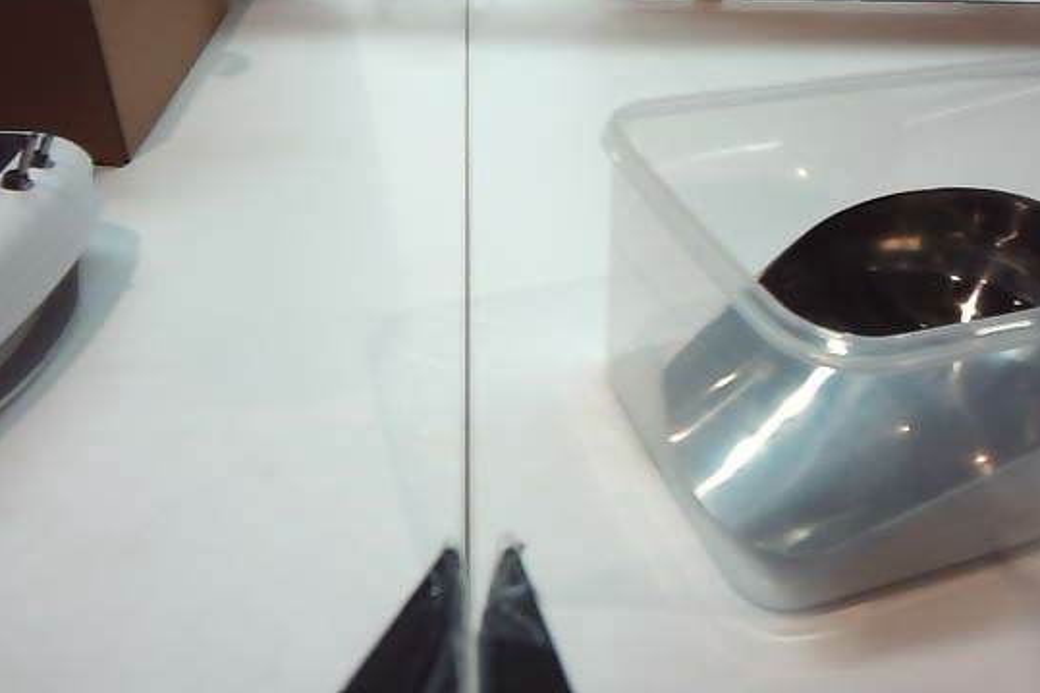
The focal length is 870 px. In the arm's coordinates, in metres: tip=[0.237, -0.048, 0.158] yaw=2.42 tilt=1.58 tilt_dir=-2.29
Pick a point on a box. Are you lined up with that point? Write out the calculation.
Box: at (74, 45)
Going straight down, the gripper lands: below the image
Offset right in the image ≈ -0.223 m
Offset up in the image ≈ 0.340 m
Image right, in the arm's axes = (cos(yaw), sin(yaw)) = (cos(2.42), sin(2.42)) = (-0.751, 0.661)
Image up, in the arm's axes = (-sin(yaw), cos(yaw)) = (-0.661, -0.751)
Move = offset right × image right + offset up × image up = -0.223 × (-0.751, 0.661) + 0.340 × (-0.661, -0.751) = (-0.057, -0.403) m
Target = tip + move = (0.237, -0.048) + (-0.057, -0.403) = (0.180, -0.451) m
Distance to move = √((-0.057)² + (-0.403)²) = 0.407 m
Lined up (within 0.02 m)? 0.407 ≥ 0.02, so no
